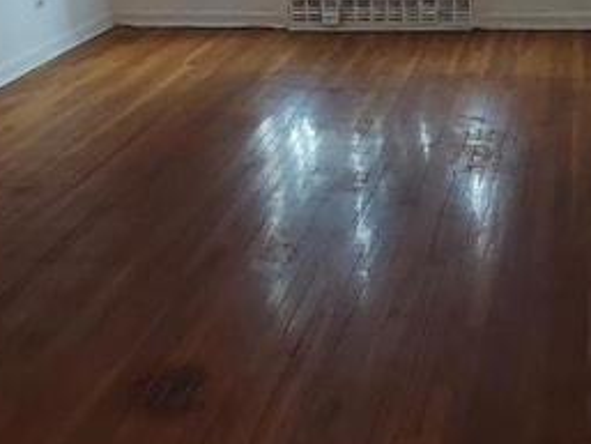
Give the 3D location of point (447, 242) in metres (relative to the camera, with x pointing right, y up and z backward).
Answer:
(0.50, -0.07, -3.43)

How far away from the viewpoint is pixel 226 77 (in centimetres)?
548

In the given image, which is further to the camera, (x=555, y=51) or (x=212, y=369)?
(x=555, y=51)

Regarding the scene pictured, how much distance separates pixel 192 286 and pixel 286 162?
110cm

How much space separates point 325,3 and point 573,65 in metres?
1.68

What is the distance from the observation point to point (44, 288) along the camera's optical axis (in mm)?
3327

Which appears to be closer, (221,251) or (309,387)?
(309,387)

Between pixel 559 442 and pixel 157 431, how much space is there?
0.95 metres

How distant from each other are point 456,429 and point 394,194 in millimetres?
1479

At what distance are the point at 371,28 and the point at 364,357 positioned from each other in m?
3.75

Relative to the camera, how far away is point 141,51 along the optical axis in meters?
6.07

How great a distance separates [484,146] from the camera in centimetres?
427

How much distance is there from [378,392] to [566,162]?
1735mm

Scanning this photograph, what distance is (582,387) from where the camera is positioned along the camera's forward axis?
2.61 metres

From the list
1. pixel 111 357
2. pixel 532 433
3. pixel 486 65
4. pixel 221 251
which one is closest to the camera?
pixel 532 433

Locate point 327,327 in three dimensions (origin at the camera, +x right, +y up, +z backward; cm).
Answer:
(9, -29, -297)

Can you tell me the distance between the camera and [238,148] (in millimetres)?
4422

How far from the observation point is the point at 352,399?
265 centimetres

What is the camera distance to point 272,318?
9.98ft

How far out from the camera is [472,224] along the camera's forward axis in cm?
355

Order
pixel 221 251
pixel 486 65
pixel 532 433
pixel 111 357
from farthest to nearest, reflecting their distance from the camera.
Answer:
pixel 486 65 → pixel 221 251 → pixel 111 357 → pixel 532 433

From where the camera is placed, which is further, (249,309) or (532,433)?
(249,309)

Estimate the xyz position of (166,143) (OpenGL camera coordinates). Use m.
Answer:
(-0.55, 0.34, -4.53)
